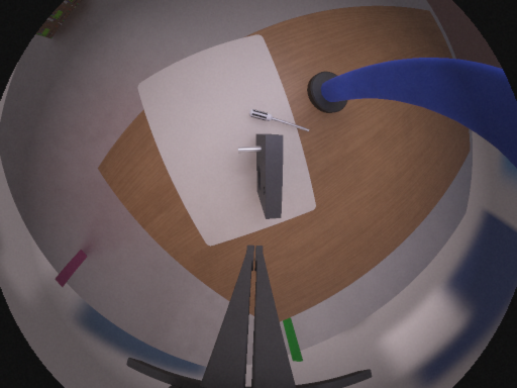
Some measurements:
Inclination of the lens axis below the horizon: 68°
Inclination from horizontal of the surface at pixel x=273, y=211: 0°
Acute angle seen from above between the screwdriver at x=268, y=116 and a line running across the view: 15°
